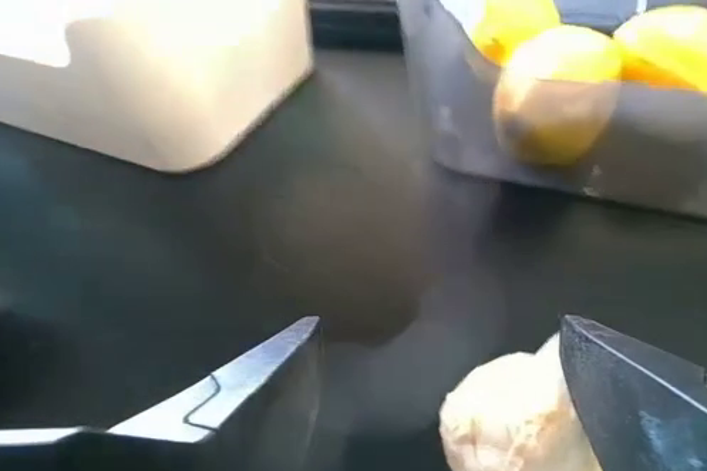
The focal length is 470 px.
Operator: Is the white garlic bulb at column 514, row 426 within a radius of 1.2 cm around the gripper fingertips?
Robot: Nope
